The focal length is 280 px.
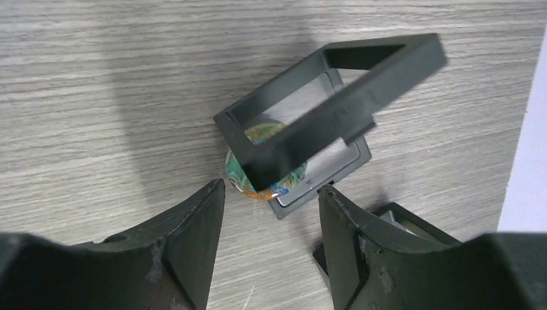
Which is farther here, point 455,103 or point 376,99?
point 455,103

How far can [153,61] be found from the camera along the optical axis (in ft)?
0.425

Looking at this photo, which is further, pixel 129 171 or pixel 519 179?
pixel 519 179

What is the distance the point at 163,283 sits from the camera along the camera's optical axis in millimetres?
69

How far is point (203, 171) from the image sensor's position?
0.153m

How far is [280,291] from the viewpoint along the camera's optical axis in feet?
0.644

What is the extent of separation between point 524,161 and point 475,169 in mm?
62

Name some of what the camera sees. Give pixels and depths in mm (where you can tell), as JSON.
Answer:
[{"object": "open black frame case", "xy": [336, 76], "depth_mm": 155}, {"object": "brooch", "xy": [278, 188]}]

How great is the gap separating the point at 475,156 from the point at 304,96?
6.31 inches

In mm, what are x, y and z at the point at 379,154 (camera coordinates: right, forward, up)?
(71, 187, 0)

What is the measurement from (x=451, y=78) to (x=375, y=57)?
0.119 meters

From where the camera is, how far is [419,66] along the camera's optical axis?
0.266ft

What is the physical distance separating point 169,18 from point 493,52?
211mm

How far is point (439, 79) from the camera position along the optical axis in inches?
7.29

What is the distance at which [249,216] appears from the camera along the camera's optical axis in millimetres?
170

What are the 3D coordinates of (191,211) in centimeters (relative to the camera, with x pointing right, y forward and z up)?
(-2.9, 9.9, -2.0)

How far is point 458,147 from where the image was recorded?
210 millimetres

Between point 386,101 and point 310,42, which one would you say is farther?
point 310,42
